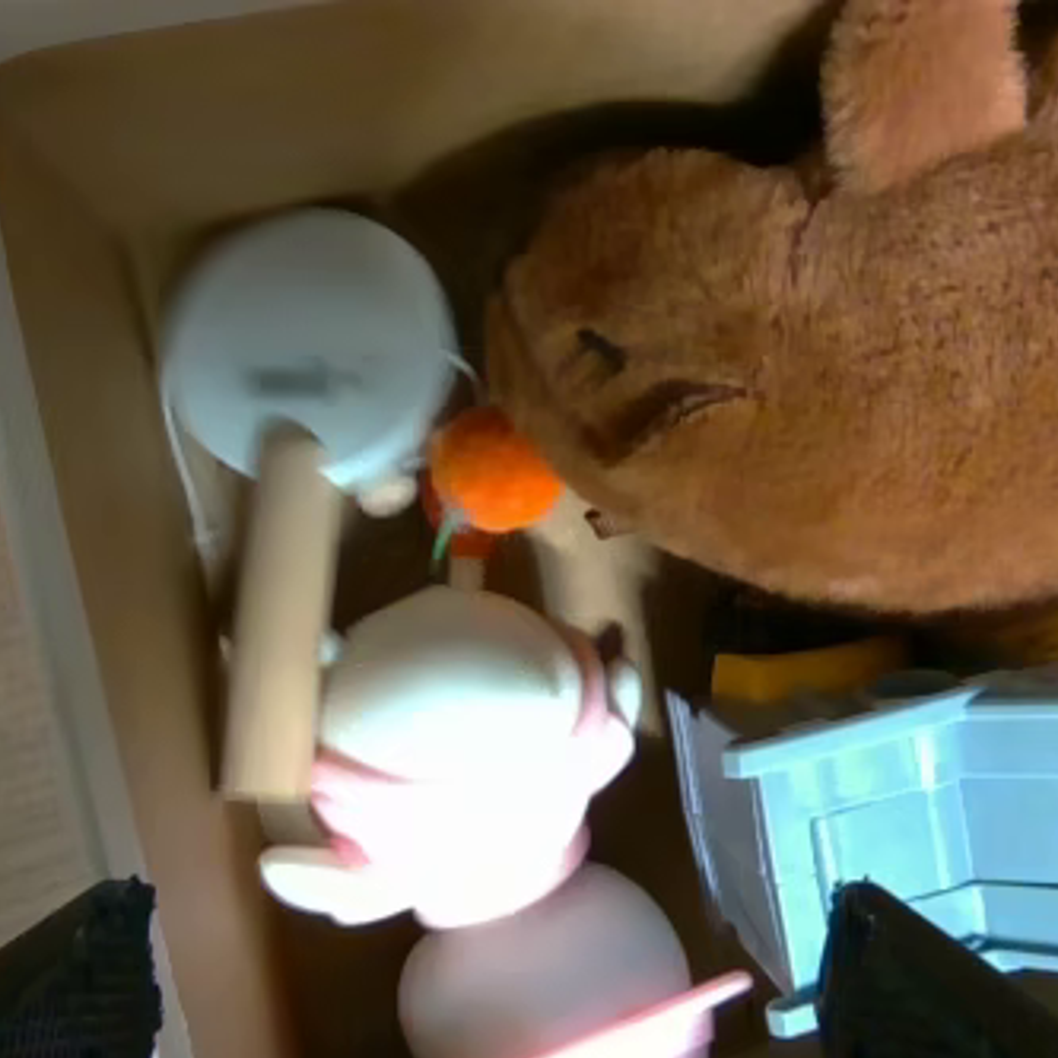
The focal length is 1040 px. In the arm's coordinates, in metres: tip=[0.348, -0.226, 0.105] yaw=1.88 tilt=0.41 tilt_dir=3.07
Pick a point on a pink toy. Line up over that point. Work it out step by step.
Pink toy: pixel (481, 710)
Where the gripper would land: (393, 747)
Gap right in the picture ≈ 0.014 m
Gap up in the picture ≈ 0.006 m
Picture right, in the arm's axes = (cos(yaw), sin(yaw)) = (cos(1.88), sin(1.88)) = (-0.304, 0.953)
Picture up, in the arm's axes = (-sin(yaw), cos(yaw)) = (-0.953, -0.304)
Move = gap right × picture right + gap up × picture up = 0.014 × (-0.304, 0.953) + 0.006 × (-0.953, -0.304) = (-0.010, 0.012) m
Goal = tip + move = (0.348, -0.226) + (-0.010, 0.012) = (0.338, -0.214) m
Distance to move = √((-0.010)² + 0.012²) = 0.016 m
Already lined up (within 0.02 m)? 0.016 < 0.02, so yes
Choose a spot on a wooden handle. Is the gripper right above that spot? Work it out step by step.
Wooden handle: pixel (297, 503)
Where the gripper would land: (393, 747)
Gap right in the picture ≈ -0.016 m
Gap up in the picture ≈ 0.039 m
Picture right, in the arm's axes = (cos(yaw), sin(yaw)) = (cos(1.88), sin(1.88)) = (-0.304, 0.953)
Picture up, in the arm's axes = (-sin(yaw), cos(yaw)) = (-0.953, -0.304)
Move = gap right × picture right + gap up × picture up = -0.016 × (-0.304, 0.953) + 0.039 × (-0.953, -0.304) = (-0.032, -0.027) m
Goal = tip + move = (0.348, -0.226) + (-0.032, -0.027) = (0.316, -0.253) m
Distance to move = √((-0.032)² + (-0.027)²) = 0.042 m
Lined up (within 0.02 m)? 0.042 ≥ 0.02, so no
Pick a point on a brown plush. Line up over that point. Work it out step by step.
Brown plush: pixel (903, 386)
Where the gripper would land: (393, 747)
Gap right in the picture ≈ 0.063 m
Gap up in the picture ≈ 0.056 m
Picture right, in the arm's axes = (cos(yaw), sin(yaw)) = (cos(1.88), sin(1.88)) = (-0.304, 0.953)
Picture up, in the arm's axes = (-sin(yaw), cos(yaw)) = (-0.953, -0.304)
Move = gap right × picture right + gap up × picture up = 0.063 × (-0.304, 0.953) + 0.056 × (-0.953, -0.304) = (-0.073, 0.043) m
Goal = tip + move = (0.348, -0.226) + (-0.073, 0.043) = (0.275, -0.183) m
Distance to move = √((-0.073)² + 0.043²) = 0.085 m
Already lined up (within 0.02 m)? 0.085 ≥ 0.02, so no
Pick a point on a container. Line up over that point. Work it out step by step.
Container: pixel (135, 122)
Where the gripper would land: (393, 747)
Gap right in the picture ≈ -0.035 m
Gap up in the picture ≈ 0.086 m
Picture right, in the arm's axes = (cos(yaw), sin(yaw)) = (cos(1.88), sin(1.88)) = (-0.304, 0.953)
Picture up, in the arm's axes = (-sin(yaw), cos(yaw)) = (-0.953, -0.304)
Move = gap right × picture right + gap up × picture up = -0.035 × (-0.304, 0.953) + 0.086 × (-0.953, -0.304) = (-0.071, -0.059) m
Goal = tip + move = (0.348, -0.226) + (-0.071, -0.059) = (0.277, -0.285) m
Distance to move = √((-0.071)² + (-0.059)²) = 0.092 m
Already lined up (within 0.02 m)? 0.092 ≥ 0.02, so no
